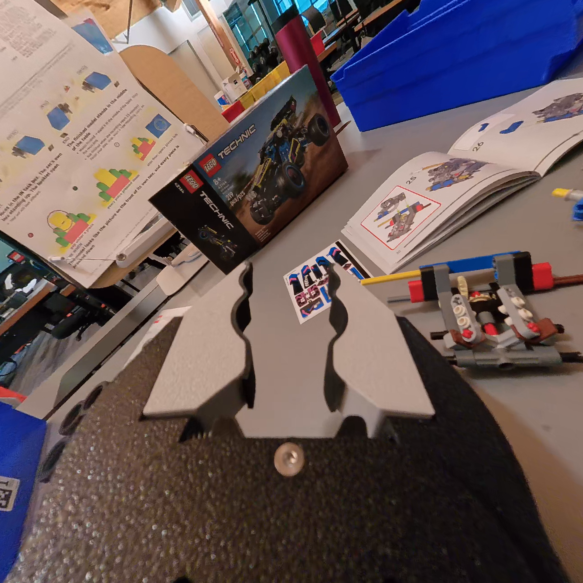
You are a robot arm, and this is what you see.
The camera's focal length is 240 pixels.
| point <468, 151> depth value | 25.1 cm. |
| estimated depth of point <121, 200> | 36.1 cm. |
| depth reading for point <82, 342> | 266.9 cm. |
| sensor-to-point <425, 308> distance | 17.5 cm. |
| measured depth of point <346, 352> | 7.9 cm. |
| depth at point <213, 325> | 9.0 cm. |
